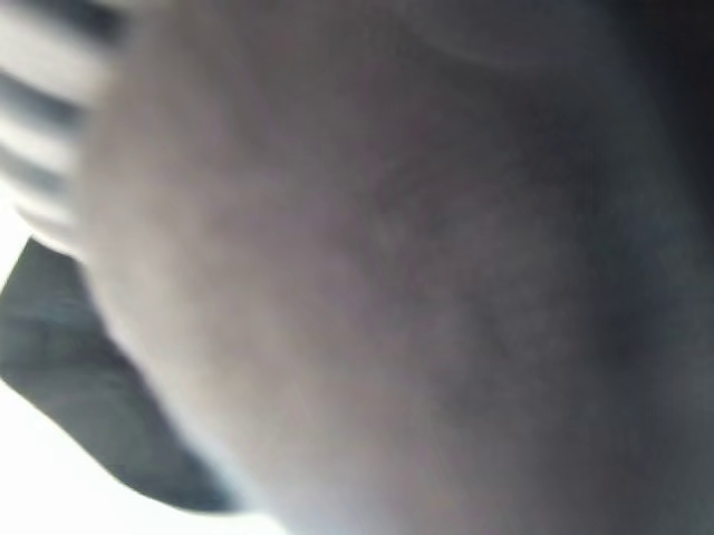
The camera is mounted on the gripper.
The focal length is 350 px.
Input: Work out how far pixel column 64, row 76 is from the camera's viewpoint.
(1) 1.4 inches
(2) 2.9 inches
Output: 2
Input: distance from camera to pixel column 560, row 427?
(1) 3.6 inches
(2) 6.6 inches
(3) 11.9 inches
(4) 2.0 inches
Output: 4
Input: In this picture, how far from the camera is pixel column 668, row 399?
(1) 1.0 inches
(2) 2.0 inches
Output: 2
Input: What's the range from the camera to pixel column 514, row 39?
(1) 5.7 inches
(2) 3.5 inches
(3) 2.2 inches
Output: 3
